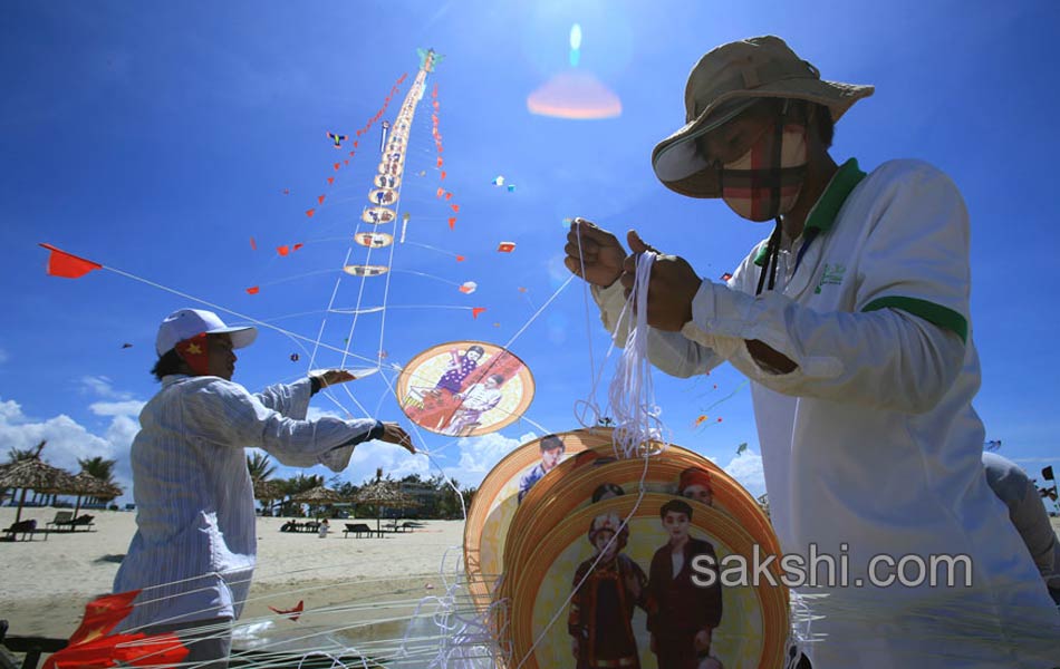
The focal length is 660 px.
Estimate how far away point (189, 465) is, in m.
1.566
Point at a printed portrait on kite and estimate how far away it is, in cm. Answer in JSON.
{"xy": [465, 388], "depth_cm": 174.9}
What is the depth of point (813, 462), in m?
0.912
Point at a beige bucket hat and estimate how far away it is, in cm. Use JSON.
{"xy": [734, 95], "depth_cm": 101.9}
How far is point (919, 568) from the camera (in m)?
0.834
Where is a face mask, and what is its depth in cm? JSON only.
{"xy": [767, 174], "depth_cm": 105.0}
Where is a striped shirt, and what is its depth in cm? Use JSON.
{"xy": [212, 488], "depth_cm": 160.3}
